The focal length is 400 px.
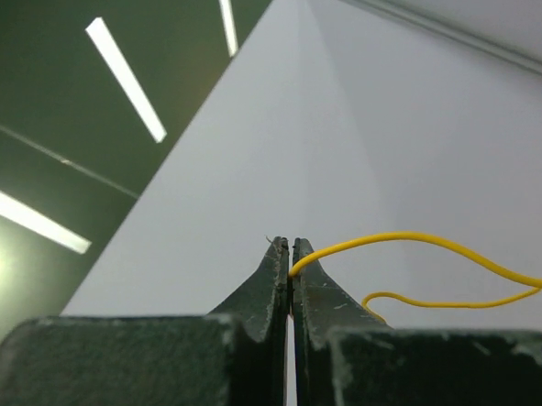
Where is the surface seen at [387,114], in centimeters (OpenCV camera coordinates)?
(25.2, -19.2, 83.9)

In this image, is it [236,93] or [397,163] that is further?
[236,93]

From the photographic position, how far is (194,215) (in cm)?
78.3

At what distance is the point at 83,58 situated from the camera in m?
1.140

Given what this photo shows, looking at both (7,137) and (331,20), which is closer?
(331,20)

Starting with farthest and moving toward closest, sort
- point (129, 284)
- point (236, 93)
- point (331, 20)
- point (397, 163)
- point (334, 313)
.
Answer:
point (331, 20), point (236, 93), point (397, 163), point (129, 284), point (334, 313)

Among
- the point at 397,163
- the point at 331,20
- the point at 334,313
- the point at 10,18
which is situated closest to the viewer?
the point at 334,313

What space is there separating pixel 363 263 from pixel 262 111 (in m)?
0.381

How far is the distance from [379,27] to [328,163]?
0.374 m

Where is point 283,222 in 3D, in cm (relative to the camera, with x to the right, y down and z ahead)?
(2.6, 3.7, 77.1)

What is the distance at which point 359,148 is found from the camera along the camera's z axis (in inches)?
32.12

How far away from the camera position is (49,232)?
956 mm

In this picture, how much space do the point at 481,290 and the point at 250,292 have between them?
0.750 metres

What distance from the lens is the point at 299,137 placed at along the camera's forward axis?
82.9 centimetres

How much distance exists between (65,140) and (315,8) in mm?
714

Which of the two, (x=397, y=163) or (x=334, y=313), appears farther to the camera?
(x=397, y=163)

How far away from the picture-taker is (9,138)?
3.452 feet

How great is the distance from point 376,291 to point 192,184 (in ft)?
1.357

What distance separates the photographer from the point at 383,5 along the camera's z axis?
0.916 m

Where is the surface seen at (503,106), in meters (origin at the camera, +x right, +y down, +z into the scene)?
(0.509, -0.211, 0.834)

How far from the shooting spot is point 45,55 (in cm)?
114.9

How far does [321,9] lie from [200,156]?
46.7 centimetres

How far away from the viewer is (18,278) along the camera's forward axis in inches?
36.26
